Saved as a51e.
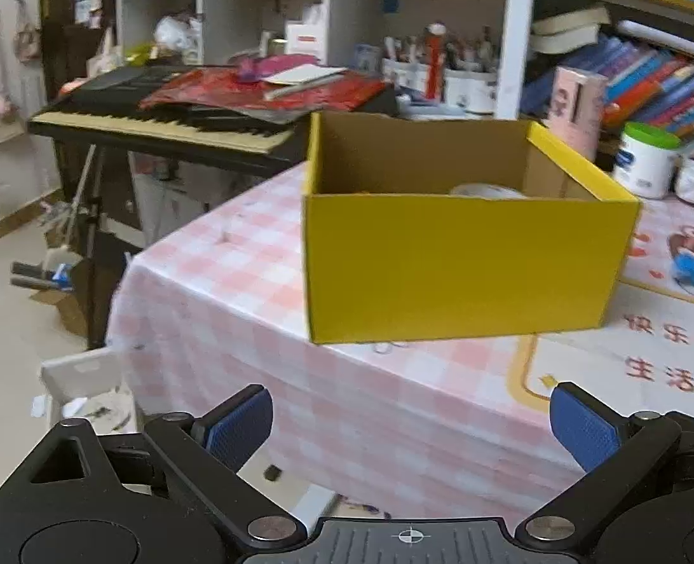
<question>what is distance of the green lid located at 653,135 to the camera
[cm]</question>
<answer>58.5 cm</answer>
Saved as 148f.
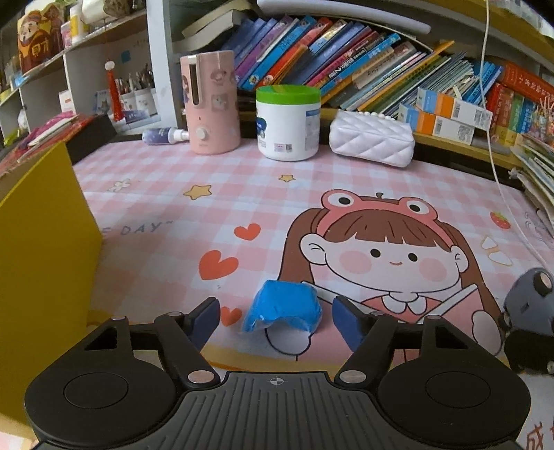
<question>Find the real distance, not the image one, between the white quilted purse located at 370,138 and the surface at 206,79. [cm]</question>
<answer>24.3 cm</answer>
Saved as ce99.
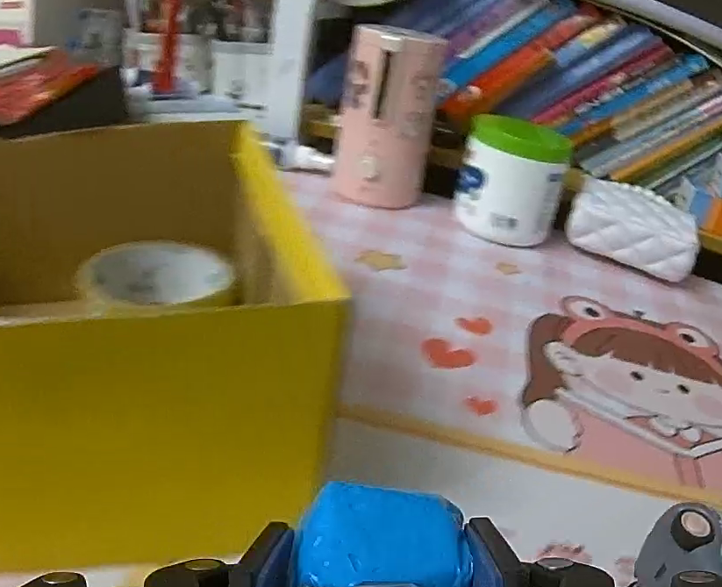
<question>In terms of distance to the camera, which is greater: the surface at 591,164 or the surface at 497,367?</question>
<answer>the surface at 591,164</answer>
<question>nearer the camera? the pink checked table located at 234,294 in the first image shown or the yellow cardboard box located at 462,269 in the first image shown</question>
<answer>the yellow cardboard box</answer>
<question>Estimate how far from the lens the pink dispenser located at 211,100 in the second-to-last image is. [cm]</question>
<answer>32.6 cm</answer>
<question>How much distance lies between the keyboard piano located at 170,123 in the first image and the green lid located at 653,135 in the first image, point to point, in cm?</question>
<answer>83.0 cm</answer>
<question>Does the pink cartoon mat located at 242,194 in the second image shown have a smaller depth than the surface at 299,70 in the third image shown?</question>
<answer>yes</answer>
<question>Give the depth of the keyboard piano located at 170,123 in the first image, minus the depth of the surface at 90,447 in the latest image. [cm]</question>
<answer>61.5 cm</answer>
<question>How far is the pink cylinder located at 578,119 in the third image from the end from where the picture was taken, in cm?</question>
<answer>61.9 cm</answer>
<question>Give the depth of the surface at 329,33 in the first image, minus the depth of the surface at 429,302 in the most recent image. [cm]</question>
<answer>45.4 cm</answer>
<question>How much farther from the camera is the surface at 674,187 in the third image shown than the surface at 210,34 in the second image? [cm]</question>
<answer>31.7 cm</answer>
